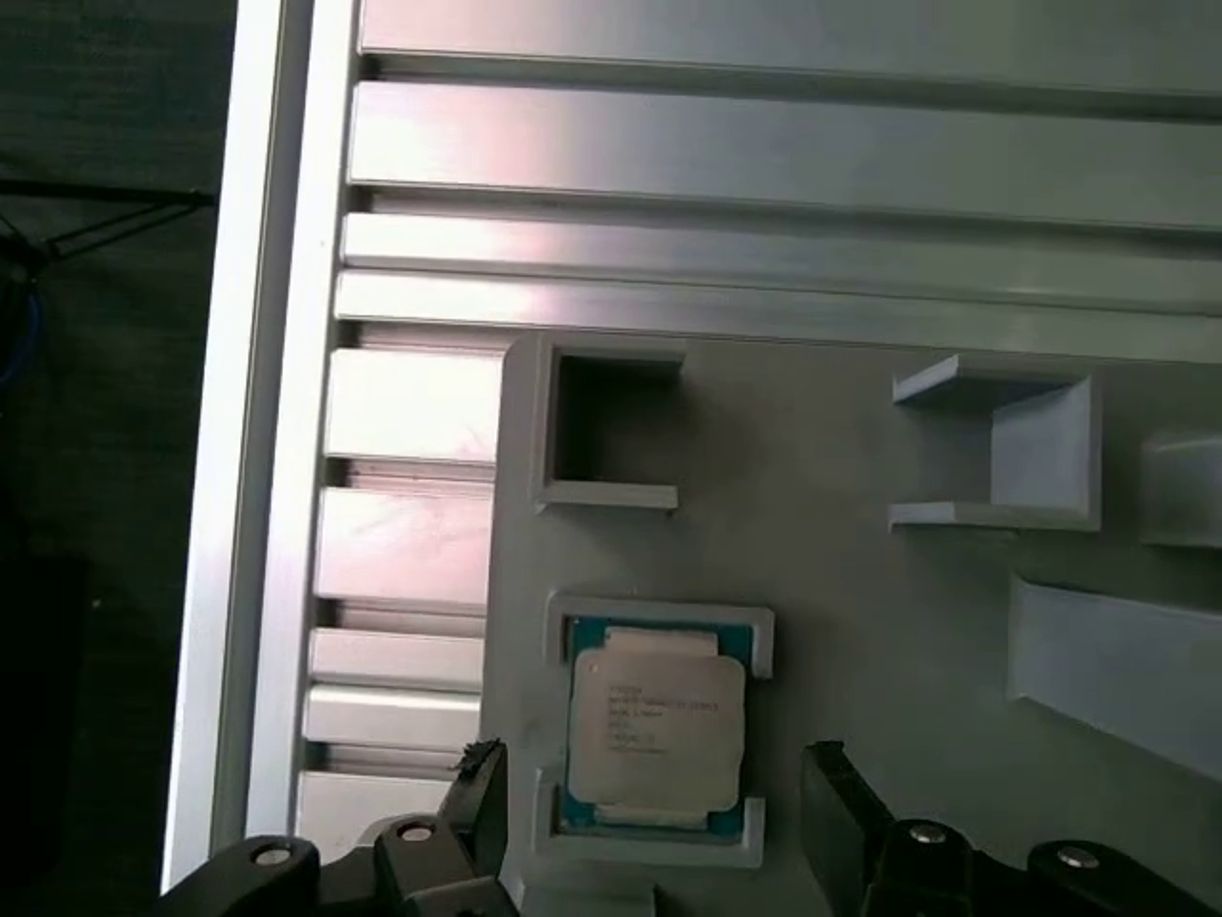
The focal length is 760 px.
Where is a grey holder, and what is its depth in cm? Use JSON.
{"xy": [1016, 438], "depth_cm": 19.3}
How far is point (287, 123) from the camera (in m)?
0.22
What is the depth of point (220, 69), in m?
1.12
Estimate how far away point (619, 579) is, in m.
0.20
